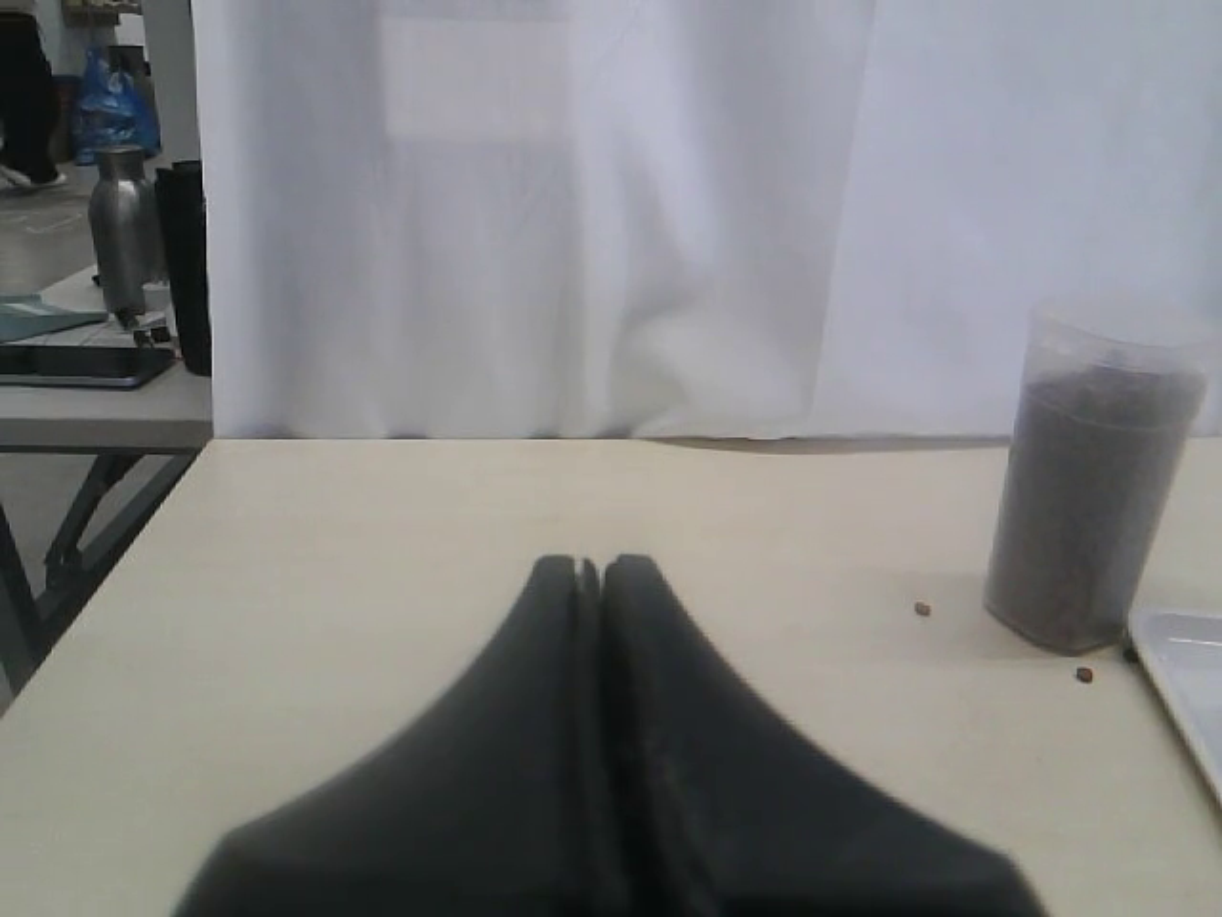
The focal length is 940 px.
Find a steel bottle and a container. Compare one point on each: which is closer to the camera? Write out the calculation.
Steel bottle: pixel (119, 230), depth ~ 104.2 cm
Container: pixel (1093, 507), depth ~ 46.8 cm
Depths: 46.8 < 104.2
Closer: container
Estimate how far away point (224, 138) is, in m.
0.65
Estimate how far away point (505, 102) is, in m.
0.65
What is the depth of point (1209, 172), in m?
0.69
